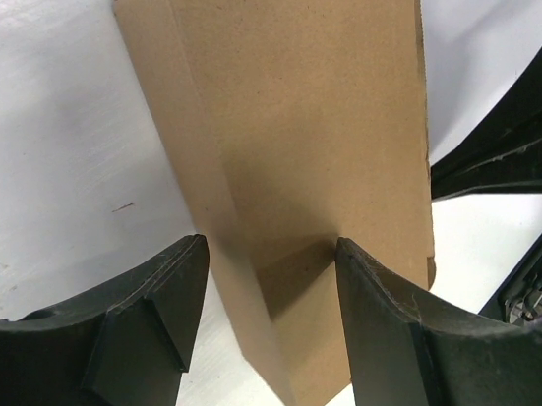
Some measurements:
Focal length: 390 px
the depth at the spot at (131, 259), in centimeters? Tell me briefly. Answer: Estimated at 16 centimeters.
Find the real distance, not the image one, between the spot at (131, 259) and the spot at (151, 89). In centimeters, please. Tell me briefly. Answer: Estimated: 7 centimeters.
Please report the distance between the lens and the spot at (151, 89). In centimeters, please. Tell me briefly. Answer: Close to 14 centimeters.
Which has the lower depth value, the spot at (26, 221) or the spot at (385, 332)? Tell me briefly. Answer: The spot at (385, 332) sits closer.
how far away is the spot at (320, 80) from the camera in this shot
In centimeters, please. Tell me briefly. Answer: Looks like 13 centimeters.
